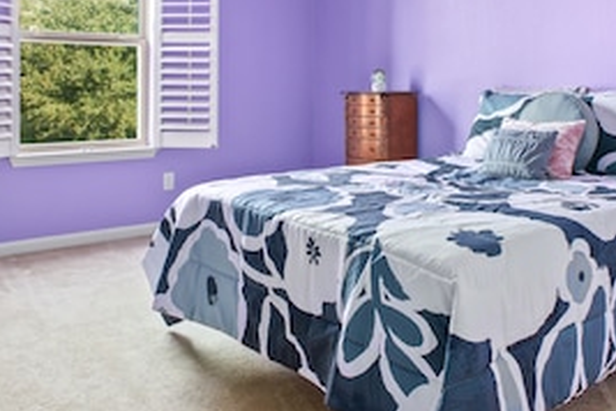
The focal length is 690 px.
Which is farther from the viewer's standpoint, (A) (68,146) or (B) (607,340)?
(A) (68,146)

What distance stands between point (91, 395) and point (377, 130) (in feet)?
8.89

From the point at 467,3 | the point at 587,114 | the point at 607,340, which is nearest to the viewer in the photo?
the point at 607,340

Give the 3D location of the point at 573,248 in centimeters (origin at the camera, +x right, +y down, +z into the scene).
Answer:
(83, 12, 217)

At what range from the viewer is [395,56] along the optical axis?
5.03 m

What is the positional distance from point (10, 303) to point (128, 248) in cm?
111

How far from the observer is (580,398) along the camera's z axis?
2.51 m

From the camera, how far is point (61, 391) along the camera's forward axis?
2.62 meters

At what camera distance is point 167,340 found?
3061 millimetres

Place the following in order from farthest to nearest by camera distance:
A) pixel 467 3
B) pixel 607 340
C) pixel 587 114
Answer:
1. pixel 467 3
2. pixel 587 114
3. pixel 607 340

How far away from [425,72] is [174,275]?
8.58ft

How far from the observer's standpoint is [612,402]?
8.12 ft

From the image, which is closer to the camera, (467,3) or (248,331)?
(248,331)

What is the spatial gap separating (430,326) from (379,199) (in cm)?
82

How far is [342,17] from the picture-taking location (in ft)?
17.7

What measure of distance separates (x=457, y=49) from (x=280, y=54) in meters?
1.55

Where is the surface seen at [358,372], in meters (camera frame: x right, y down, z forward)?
(0.15, 0.46, 2.07)

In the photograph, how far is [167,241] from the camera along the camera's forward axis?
9.86 ft

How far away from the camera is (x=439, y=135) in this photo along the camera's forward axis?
189 inches

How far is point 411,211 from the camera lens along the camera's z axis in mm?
2414

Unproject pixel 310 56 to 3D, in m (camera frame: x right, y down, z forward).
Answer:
(0.03, -1.26, 5.67)

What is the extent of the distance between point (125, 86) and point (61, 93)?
440 mm
